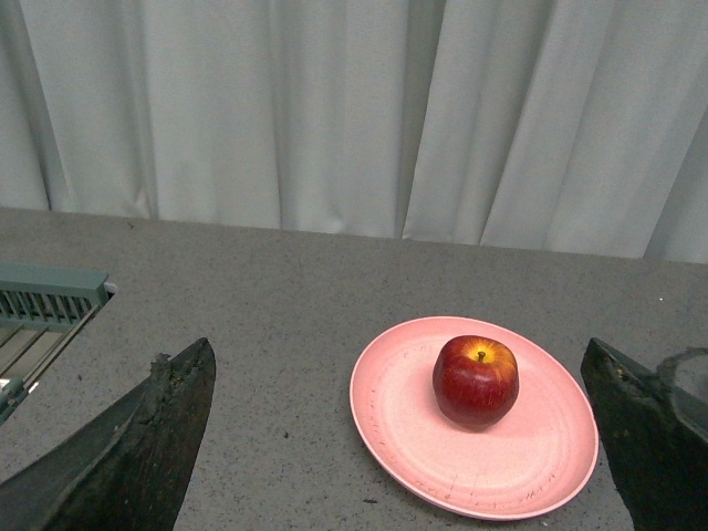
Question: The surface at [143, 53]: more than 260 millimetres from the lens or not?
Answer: Yes.

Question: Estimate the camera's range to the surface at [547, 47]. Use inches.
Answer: 21.4 inches.

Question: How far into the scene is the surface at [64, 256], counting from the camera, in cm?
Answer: 64.1 centimetres.

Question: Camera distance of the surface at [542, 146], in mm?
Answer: 615 millimetres.

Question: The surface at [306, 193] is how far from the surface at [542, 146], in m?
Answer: 0.353 metres.

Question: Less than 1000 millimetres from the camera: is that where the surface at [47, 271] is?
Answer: Yes.

